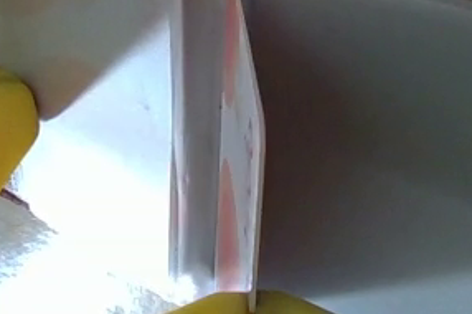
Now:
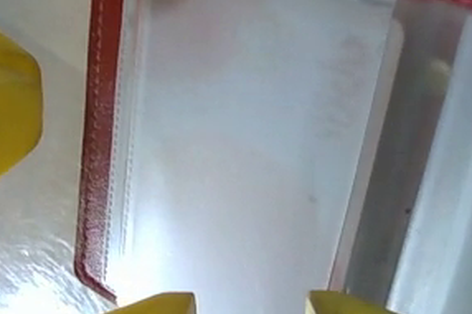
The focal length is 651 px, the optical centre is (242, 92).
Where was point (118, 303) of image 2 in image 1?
[32, 219]
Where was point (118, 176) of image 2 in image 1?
hidden
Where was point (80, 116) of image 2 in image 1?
out of view
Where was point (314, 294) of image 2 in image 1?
on the gripper
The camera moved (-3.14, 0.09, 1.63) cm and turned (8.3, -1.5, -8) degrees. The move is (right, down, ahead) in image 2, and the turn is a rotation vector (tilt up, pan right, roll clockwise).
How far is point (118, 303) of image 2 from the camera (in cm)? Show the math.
Match in image 1: (32, 219)
Lens distortion: small
Corrected for the turn = (32, 219) rotated by (-8.3, 1.5, 8) degrees = (21, 288)
Parallax in x = 21 − 118 = -97 px
Pixels from centre = 21 − 242 = -221 px
Depth = (focal length × move right − pixels from centre × move ahead) / parallax = (651 × (-3.14) − (-221) × 1.63) / (-97) = (-2044.14 − (-360.23)) / (-97) = -1683.91 / (-97) = 17.4 cm
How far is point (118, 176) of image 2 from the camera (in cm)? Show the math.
Match in image 1: hidden, so can't triangulate
Depth ≈ 15.5 cm
